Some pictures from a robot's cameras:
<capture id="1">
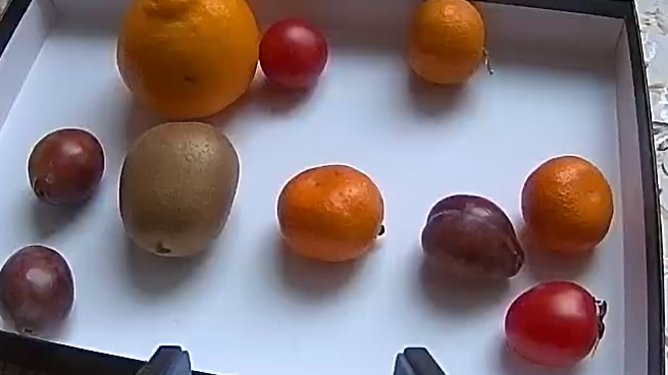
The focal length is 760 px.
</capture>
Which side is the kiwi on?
left
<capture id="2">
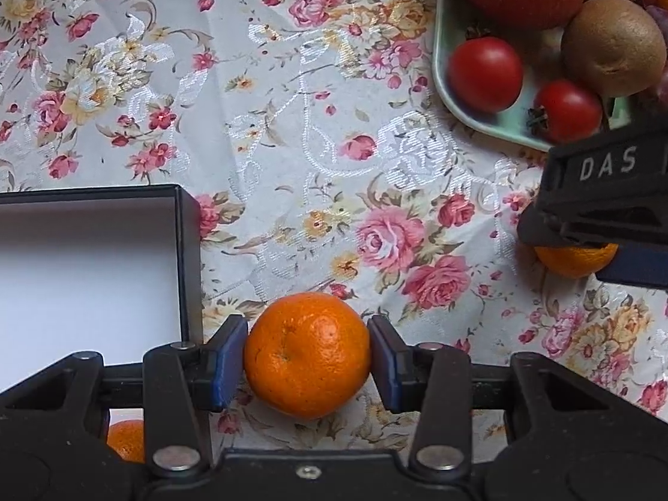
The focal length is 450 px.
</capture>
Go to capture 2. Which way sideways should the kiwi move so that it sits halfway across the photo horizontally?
left
